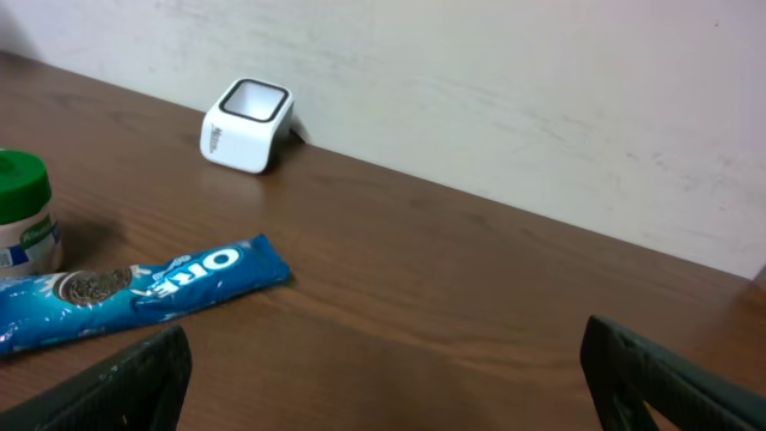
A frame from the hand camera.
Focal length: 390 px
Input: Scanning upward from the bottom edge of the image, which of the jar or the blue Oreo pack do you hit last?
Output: the jar
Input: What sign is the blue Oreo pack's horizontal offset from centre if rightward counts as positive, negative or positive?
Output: negative
